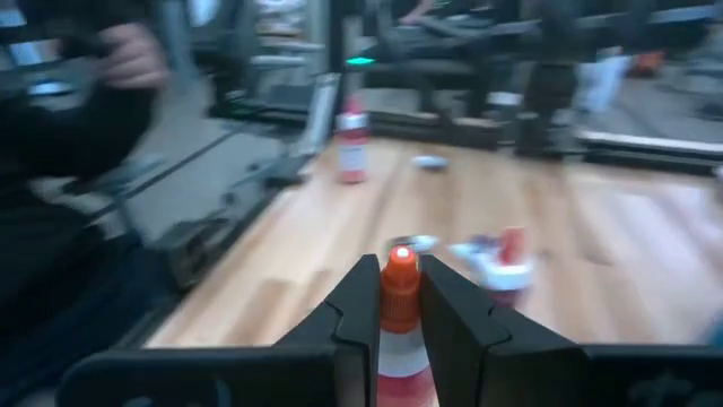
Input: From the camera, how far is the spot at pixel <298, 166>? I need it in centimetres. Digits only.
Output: 56.2
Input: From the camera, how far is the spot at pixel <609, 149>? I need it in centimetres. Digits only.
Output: 62.5
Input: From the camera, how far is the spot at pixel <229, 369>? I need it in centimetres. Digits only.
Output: 3.6
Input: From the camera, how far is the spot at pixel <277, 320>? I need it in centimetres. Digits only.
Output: 30.9
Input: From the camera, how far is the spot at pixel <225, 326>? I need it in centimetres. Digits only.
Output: 30.2
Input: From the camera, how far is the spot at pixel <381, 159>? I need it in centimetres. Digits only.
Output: 60.0
